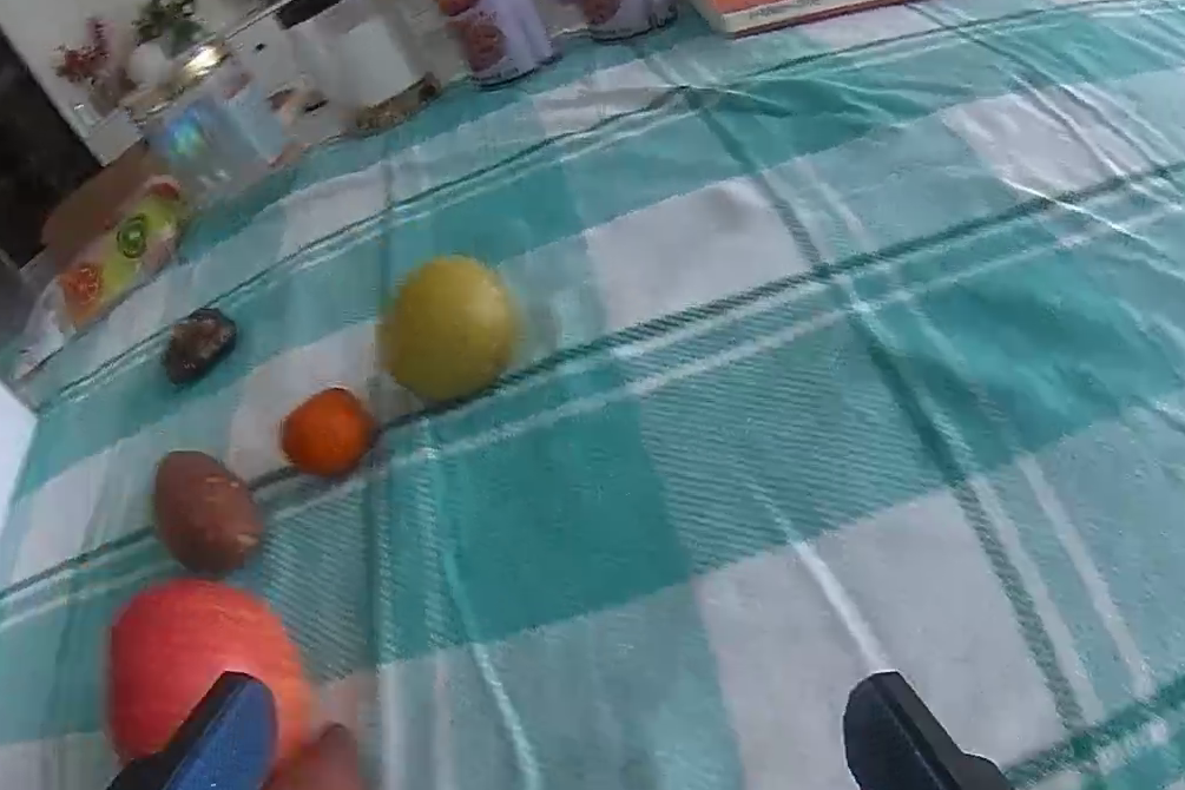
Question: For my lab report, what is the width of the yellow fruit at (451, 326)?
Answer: around 4.5 cm

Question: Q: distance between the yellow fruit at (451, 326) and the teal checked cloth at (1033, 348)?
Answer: around 18.9 cm

